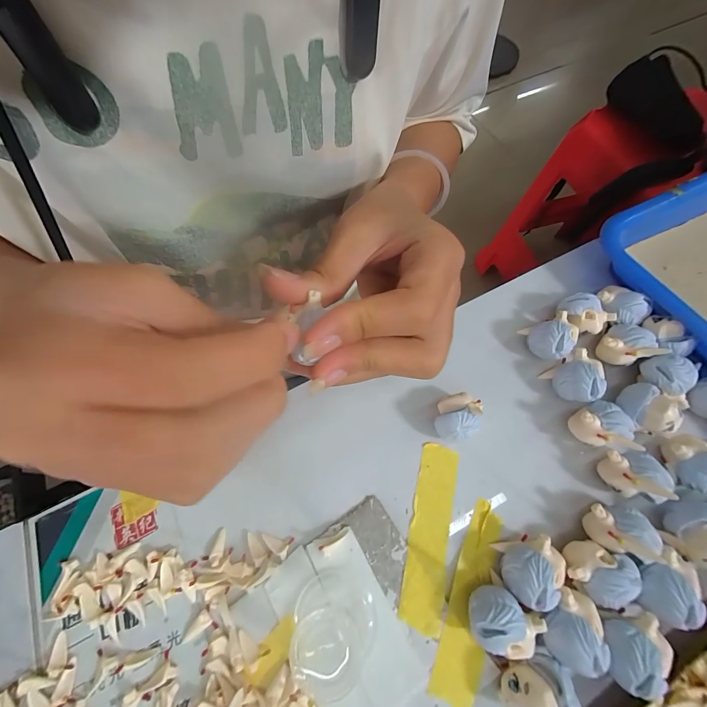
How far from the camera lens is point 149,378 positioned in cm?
7.6

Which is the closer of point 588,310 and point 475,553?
point 475,553

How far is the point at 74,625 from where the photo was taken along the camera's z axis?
154 millimetres

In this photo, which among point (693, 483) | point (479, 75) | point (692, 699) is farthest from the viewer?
point (479, 75)

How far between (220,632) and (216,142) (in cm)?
24.6

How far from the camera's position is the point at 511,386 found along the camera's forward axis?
19.5cm

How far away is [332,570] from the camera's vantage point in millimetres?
155

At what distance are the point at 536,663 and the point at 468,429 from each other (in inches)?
3.81

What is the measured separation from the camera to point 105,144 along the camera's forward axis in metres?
0.160

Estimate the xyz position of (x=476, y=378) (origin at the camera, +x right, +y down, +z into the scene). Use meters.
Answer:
(0.077, 0.016, 0.201)

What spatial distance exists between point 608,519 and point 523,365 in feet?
0.285

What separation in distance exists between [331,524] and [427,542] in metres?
0.049

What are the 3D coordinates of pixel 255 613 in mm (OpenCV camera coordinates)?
(-46, 122, 152)

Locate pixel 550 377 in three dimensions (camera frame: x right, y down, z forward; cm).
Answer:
(11.5, 1.4, 18.8)

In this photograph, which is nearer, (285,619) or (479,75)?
(285,619)

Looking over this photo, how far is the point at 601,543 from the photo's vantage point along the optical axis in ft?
0.487

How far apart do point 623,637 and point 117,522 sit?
241 mm

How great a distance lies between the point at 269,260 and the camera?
249mm

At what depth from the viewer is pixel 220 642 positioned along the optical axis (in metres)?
0.147

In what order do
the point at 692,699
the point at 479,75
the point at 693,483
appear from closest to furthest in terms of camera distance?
the point at 692,699
the point at 693,483
the point at 479,75

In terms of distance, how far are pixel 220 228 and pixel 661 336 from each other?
0.273 m

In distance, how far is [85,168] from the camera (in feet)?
0.524
